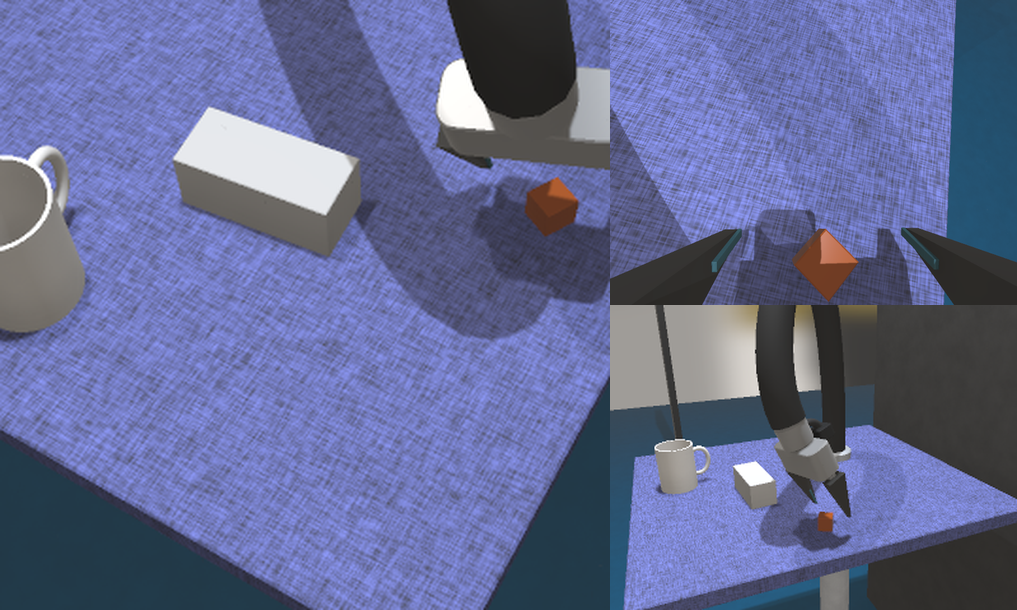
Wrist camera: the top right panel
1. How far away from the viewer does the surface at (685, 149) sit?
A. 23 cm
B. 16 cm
B.
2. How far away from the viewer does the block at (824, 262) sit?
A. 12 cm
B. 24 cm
A.
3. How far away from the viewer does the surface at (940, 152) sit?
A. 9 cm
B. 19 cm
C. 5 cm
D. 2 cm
B.
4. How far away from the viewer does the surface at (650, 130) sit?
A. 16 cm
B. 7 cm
A.
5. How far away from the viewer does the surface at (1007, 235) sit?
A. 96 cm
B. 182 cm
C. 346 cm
A.
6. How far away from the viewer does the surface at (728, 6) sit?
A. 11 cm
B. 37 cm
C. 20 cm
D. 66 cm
C.
